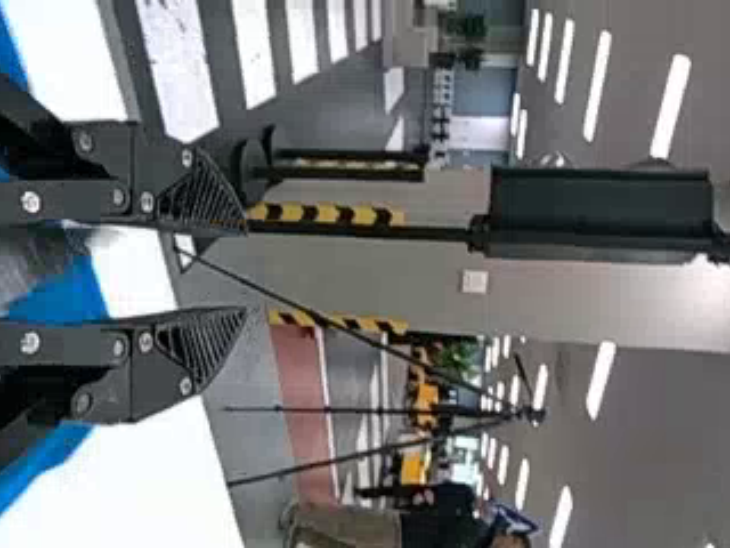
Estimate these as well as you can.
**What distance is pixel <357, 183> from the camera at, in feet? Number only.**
9.3

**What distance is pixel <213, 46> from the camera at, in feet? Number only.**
7.0

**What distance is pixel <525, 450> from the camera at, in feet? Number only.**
27.4

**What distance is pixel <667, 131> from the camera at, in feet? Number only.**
12.2

